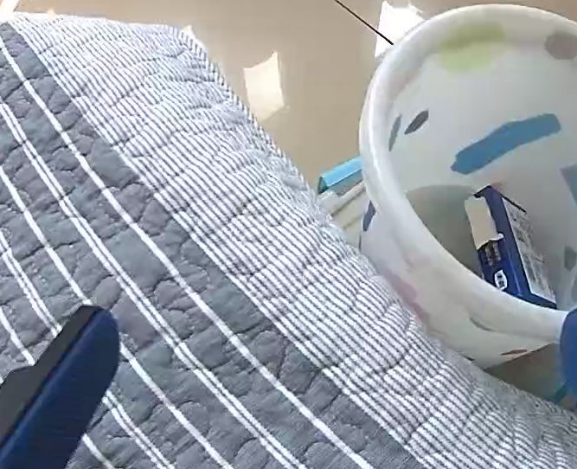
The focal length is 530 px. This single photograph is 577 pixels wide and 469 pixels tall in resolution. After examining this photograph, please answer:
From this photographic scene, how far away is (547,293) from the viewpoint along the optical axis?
32.8 centimetres

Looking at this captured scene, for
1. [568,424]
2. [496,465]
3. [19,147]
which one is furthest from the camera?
[19,147]

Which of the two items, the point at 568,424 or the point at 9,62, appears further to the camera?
the point at 9,62

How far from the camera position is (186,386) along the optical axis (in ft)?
0.750

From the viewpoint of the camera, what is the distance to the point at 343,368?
0.227 metres

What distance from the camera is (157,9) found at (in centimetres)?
68.2

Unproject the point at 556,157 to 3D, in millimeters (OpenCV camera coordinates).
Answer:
(186, -50, 334)

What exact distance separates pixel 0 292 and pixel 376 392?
0.624ft

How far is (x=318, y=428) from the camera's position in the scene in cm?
22.0

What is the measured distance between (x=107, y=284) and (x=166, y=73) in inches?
5.22

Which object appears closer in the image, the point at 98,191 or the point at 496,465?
the point at 496,465

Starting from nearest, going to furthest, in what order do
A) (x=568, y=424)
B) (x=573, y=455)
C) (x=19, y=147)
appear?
(x=573, y=455) → (x=568, y=424) → (x=19, y=147)

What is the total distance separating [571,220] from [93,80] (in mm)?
332

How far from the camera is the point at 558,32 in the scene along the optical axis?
0.263m

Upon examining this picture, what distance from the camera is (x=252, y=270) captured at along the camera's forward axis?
0.246 metres

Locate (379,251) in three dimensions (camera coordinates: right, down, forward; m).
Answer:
(0.048, 0.009, 0.279)

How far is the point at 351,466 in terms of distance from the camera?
211 mm

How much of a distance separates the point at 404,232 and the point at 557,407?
0.157 m

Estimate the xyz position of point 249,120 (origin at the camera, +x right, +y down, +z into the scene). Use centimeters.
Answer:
(-2.4, -6.9, 32.1)

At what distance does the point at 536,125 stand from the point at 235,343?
24.4 cm

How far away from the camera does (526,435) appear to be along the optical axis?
217mm

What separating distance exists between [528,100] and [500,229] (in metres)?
0.096
